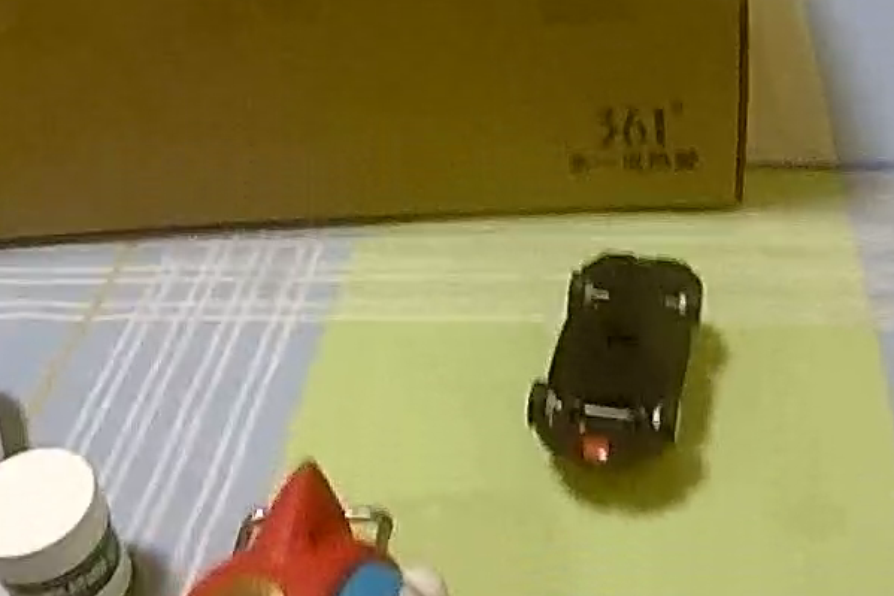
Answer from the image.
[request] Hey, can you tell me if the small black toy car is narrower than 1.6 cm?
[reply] No
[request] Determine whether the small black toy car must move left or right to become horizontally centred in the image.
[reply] left
